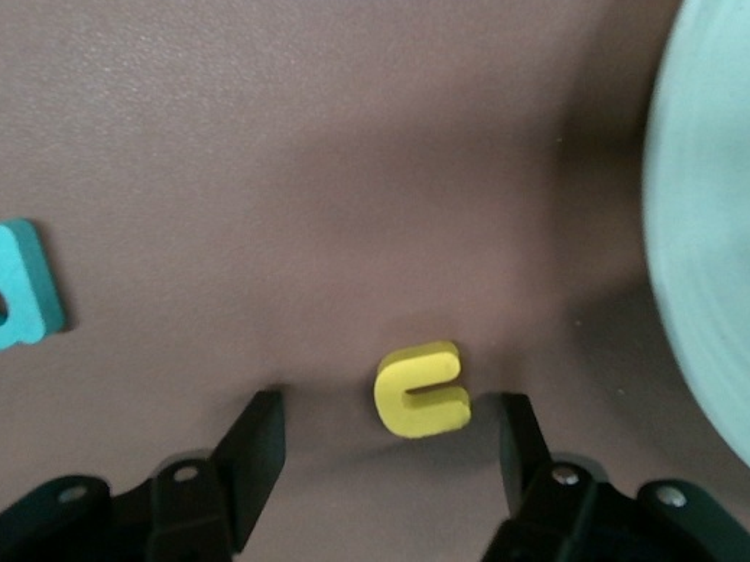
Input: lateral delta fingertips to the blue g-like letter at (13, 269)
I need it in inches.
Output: Just about 3.7 in left.
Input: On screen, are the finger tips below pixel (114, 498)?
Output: No.
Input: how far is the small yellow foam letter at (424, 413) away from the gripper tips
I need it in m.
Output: Something like 0.018 m.
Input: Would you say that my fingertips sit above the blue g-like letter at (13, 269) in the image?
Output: No.
